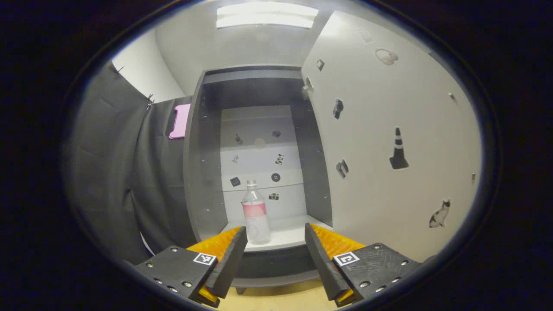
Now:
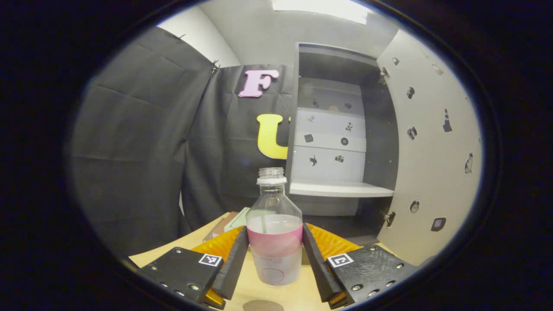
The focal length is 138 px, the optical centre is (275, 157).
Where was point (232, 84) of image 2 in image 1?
[163, 123]
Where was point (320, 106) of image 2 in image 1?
[244, 141]
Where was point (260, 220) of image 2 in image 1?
moved
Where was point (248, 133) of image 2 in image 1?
[181, 178]
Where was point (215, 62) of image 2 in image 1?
[150, 97]
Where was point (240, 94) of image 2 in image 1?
[170, 135]
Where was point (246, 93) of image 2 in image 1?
[175, 134]
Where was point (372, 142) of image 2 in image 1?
[307, 173]
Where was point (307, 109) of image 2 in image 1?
[229, 148]
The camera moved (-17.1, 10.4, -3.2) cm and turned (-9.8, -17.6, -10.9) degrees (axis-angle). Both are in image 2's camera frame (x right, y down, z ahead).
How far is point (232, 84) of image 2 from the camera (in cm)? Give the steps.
Match in image 1: (163, 123)
Lens distortion: too large to triangulate
Depth ~ 96.3 cm
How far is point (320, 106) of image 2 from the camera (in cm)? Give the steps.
Match in image 1: (244, 141)
Lens distortion: too large to triangulate
Depth ~ 67.7 cm
